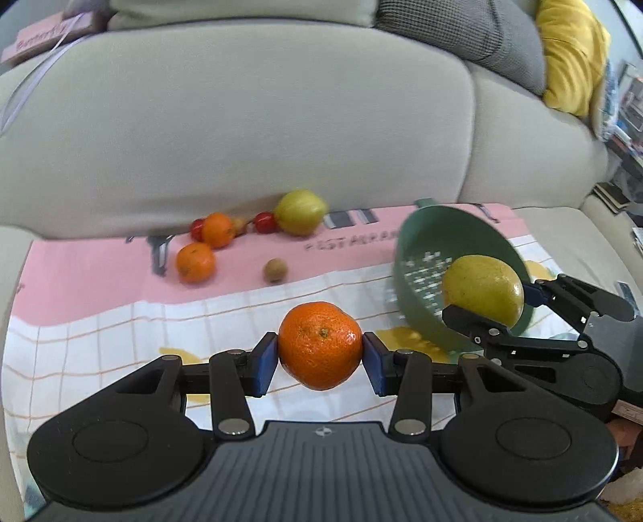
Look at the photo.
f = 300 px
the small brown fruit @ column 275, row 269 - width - 3.0 cm
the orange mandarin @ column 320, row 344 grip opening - 4.2 cm
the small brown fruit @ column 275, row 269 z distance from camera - 34.6 cm
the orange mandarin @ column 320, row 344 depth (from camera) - 13.1 cm
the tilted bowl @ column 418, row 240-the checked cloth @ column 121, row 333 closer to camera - the checked cloth
